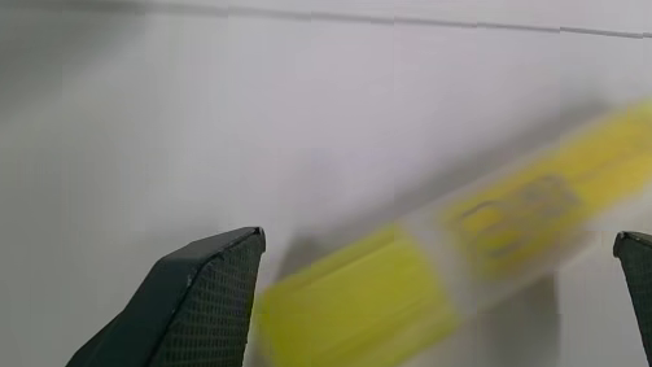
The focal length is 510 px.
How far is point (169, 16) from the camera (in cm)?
14.9
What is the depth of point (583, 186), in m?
0.116
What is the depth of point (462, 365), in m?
0.107
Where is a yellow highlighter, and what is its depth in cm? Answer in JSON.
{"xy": [337, 323], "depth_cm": 9.7}
